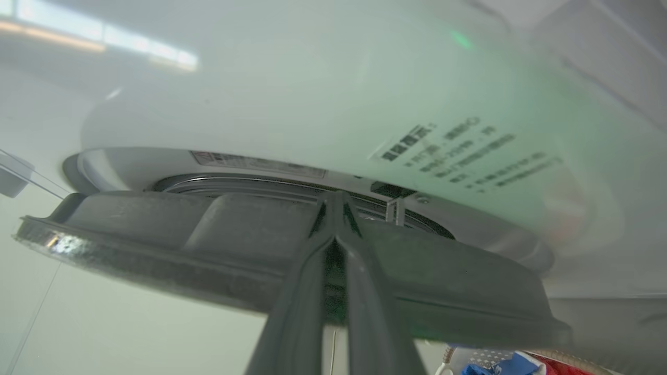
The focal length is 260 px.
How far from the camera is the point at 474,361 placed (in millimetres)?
448
